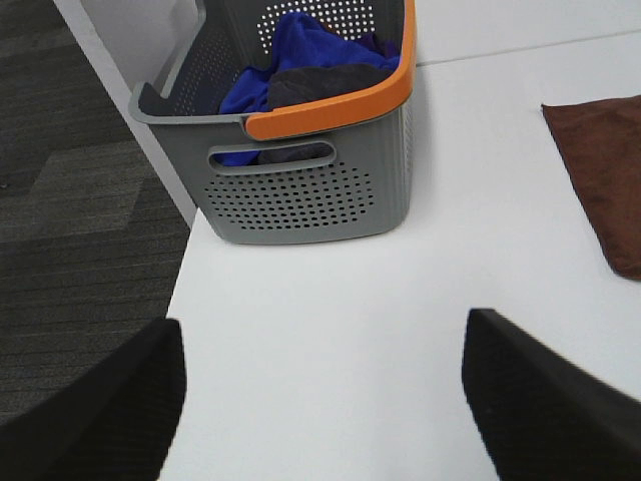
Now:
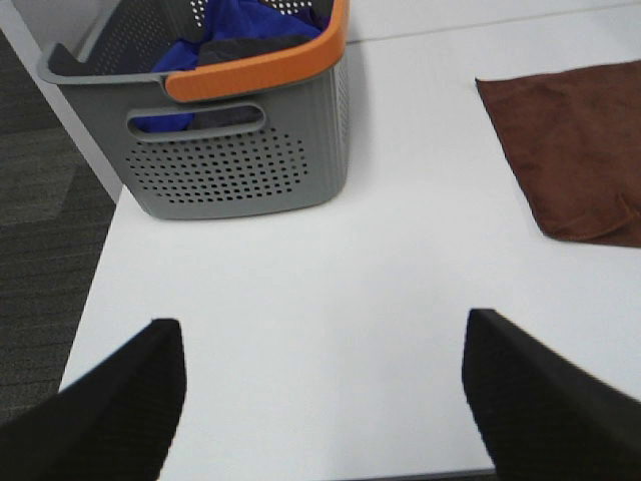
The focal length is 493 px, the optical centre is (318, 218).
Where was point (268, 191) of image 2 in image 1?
[334, 220]
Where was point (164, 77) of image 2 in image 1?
[245, 118]
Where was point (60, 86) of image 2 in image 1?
[150, 126]
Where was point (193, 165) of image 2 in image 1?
[266, 196]
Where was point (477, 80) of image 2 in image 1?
[543, 105]
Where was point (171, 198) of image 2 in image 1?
[243, 225]
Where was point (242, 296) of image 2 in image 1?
[309, 321]
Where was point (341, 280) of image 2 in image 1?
[405, 309]
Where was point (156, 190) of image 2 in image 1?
[230, 217]
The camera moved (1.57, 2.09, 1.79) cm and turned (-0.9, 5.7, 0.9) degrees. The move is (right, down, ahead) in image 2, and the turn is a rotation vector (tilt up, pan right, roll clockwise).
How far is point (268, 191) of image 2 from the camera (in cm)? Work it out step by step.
Same point in image 1: (334, 220)
Lens distortion: small
With the camera's turn undone = (334, 220) rotated by (0.9, -5.7, -0.9) degrees = (285, 212)
Parallax in y = 212 − 191 = 21 px
Pixels from centre = 212 − 218 = -6 px
Depth = (focal length × move down − pixels from centre × move ahead) / parallax = (493 × 2.09 − (-6) × 1.79) / 21 = (1030.37 − (-10.74)) / 21 = 1041.11 / 21 = 49.6 cm
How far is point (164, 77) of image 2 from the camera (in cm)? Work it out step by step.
Same point in image 1: (245, 118)
Lens distortion: small
With the camera's turn undone = (245, 118) rotated by (0.9, -5.7, -0.9) degrees = (192, 109)
Parallax in y = 109 − 77 = 32 px
Pixels from centre = 109 − 218 = -109 px
Depth = (focal length × move down − pixels from centre × move ahead) / parallax = (493 × 2.09 − (-109) × 1.79) / 32 = (1030.37 − (-195.11)) / 32 = 1225.48 / 32 = 38.3 cm
